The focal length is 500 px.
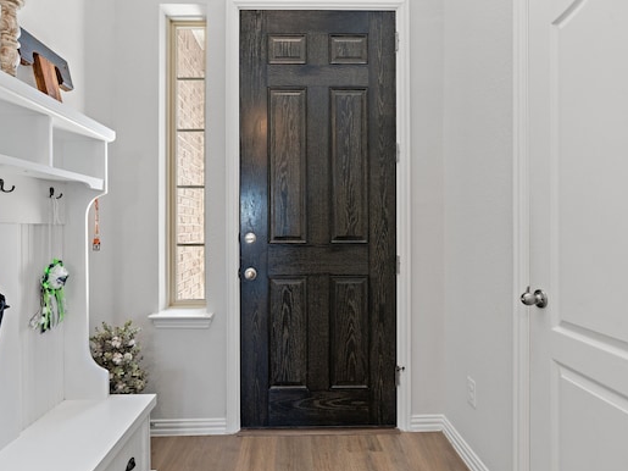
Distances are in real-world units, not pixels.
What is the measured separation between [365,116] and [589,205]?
152 cm

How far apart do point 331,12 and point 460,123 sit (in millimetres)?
938

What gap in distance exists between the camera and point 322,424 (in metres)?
2.74

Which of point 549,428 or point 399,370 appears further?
point 399,370

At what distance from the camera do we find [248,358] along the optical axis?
2.72 m

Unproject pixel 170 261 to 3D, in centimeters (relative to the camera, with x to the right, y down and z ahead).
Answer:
(-82, 15, 285)

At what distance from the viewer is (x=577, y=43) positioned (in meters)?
1.47

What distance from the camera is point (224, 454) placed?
8.11 ft

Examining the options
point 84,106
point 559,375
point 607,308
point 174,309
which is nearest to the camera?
point 607,308

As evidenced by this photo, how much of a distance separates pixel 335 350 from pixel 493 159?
1.31 m

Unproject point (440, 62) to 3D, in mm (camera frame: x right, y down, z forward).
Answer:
(698, -952, 2779)

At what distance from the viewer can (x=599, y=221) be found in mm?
1370

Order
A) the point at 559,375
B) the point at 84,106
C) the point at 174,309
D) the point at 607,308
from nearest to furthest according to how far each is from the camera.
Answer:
the point at 607,308, the point at 559,375, the point at 84,106, the point at 174,309

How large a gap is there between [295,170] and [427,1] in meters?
1.18

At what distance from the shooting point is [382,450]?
2.51 metres

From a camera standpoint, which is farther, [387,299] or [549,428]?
[387,299]

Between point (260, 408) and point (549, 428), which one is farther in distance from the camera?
point (260, 408)

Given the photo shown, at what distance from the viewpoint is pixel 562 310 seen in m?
1.57

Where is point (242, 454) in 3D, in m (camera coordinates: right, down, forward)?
(-0.36, 1.08, 2.47)

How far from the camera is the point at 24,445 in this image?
62.7 inches

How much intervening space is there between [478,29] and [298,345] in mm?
1799

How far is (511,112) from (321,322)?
144cm

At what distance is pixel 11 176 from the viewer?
1602 mm
